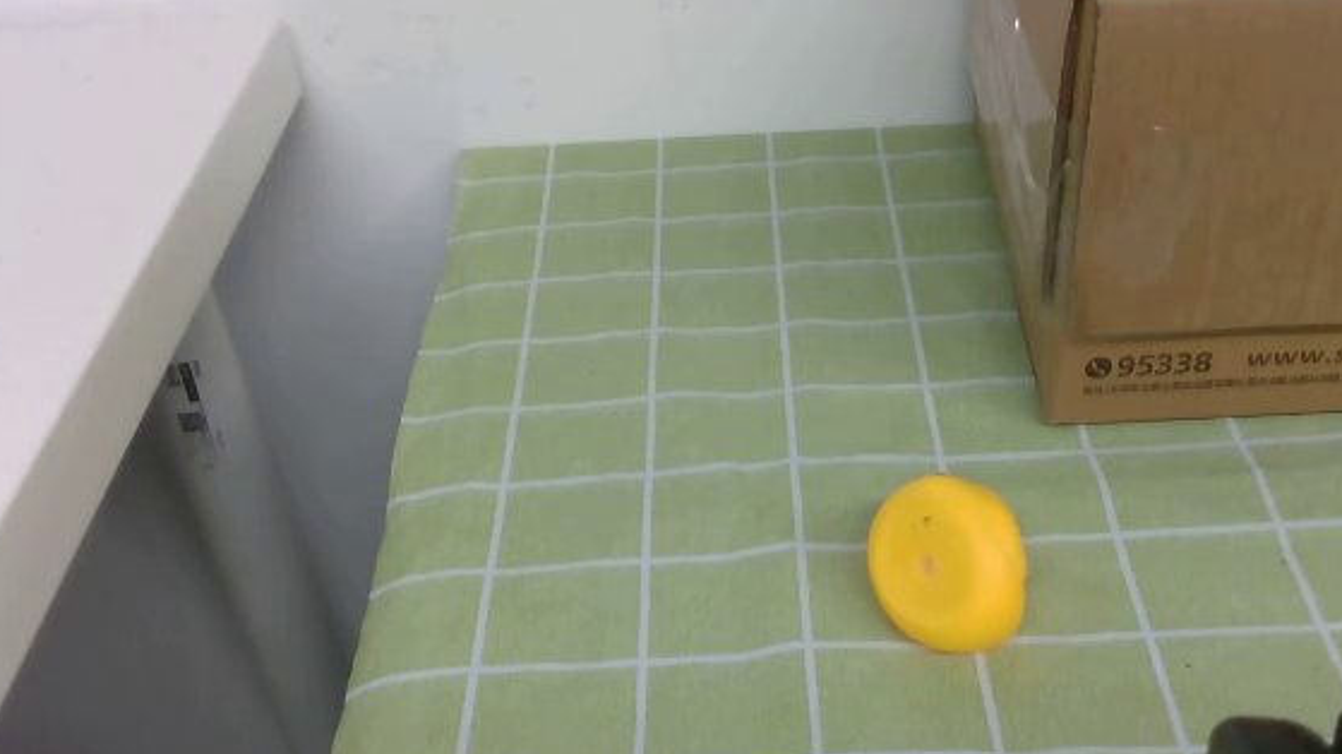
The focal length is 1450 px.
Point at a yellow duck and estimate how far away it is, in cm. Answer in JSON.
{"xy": [949, 560], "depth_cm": 36.8}
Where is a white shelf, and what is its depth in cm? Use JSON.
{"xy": [104, 224], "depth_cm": 45.4}
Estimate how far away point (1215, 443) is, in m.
0.435
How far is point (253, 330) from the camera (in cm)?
64.9
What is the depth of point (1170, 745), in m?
0.353
